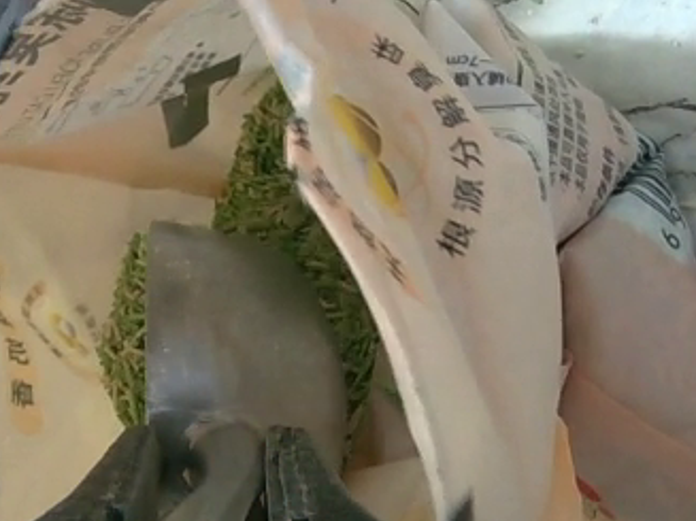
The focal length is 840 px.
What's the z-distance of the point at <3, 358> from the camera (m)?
It's about 0.202 m away.
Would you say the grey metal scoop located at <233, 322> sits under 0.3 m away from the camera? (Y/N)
Y
